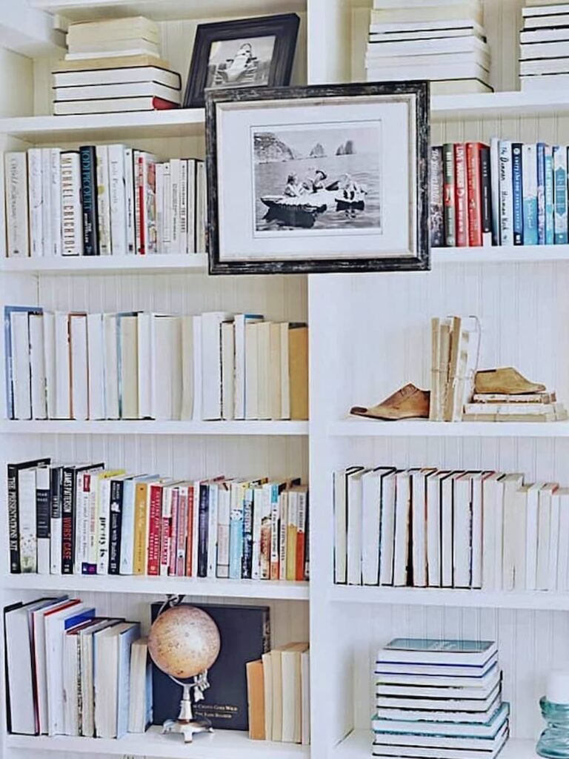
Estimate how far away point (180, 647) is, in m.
2.869
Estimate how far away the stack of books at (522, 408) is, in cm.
272.5
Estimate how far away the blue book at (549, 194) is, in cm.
269.5
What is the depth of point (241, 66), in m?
2.873
